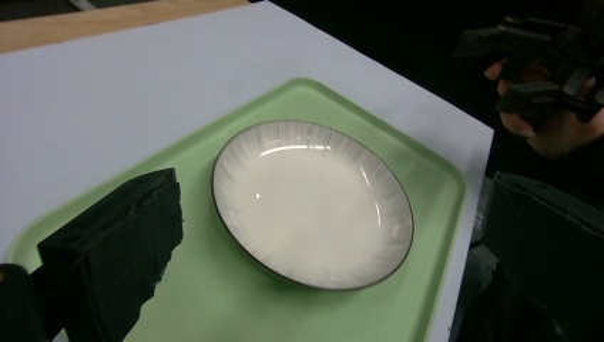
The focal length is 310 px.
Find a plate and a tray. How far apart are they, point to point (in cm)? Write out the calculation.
Plate: pixel (311, 201), depth ~ 30.2 cm
Tray: pixel (222, 301), depth ~ 21.6 cm
Offset across the image ~ 8.9 cm
Depth offset = 30.2 - 21.6 = 8.6 cm
Distance = sqrt(offset across the image**2 + depth offset**2) = sqrt(8.9**2 + 8.6**2) = 12.4 cm
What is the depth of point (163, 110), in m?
0.330
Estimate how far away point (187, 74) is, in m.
0.385
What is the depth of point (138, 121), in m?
0.309
